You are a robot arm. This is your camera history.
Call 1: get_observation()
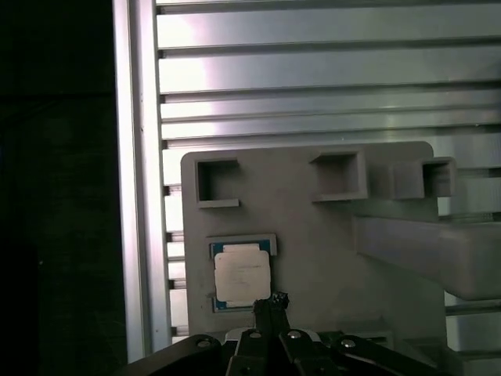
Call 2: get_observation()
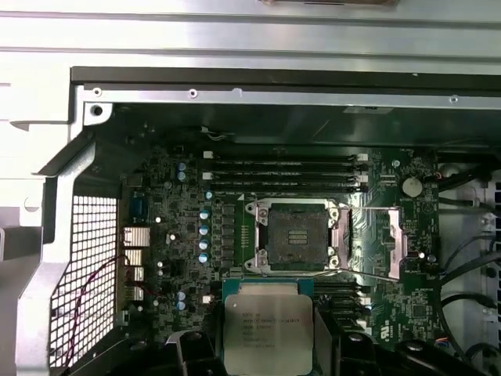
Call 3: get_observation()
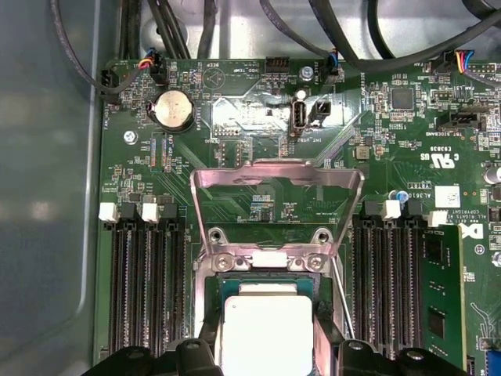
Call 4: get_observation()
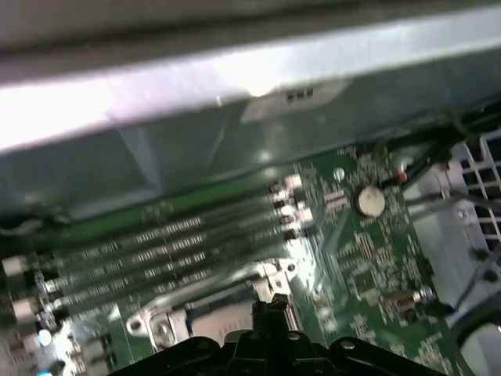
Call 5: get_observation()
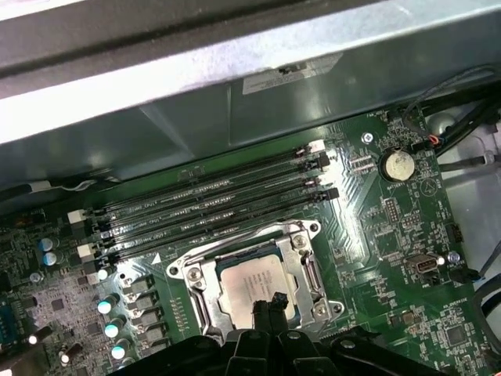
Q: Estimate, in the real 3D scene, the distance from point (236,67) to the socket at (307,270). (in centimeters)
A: The straight-line distance between point (236,67) and the socket at (307,270) is 16.7 cm.
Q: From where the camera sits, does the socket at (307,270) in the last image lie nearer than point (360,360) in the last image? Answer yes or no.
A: no
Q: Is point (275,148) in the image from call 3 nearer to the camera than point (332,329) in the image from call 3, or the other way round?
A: Between point (275,148) in the image from call 3 and point (332,329) in the image from call 3, the nearer to the camera turns out to be point (332,329) in the image from call 3.
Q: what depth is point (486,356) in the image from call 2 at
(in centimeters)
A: In camera coordinates, point (486,356) in the image from call 2 has a depth of 31.7 cm.
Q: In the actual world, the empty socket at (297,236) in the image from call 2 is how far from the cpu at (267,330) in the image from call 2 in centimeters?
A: The distance of the empty socket at (297,236) in the image from call 2 from the cpu at (267,330) in the image from call 2 is about 16.2 cm.
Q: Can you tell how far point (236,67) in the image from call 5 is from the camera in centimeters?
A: The camera sees point (236,67) in the image from call 5 at a depth of 5.3 cm.
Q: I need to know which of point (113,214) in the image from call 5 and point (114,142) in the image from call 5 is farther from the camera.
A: Comparing point (114,142) in the image from call 5 and point (113,214) in the image from call 5, the more distant object is point (113,214) in the image from call 5.
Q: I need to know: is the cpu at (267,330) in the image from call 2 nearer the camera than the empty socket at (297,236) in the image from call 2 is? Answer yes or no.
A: yes
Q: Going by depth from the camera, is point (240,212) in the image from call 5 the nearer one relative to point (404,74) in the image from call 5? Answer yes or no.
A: no
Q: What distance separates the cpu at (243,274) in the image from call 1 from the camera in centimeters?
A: The cpu at (243,274) in the image from call 1 sits 24.3 cm from the camera.
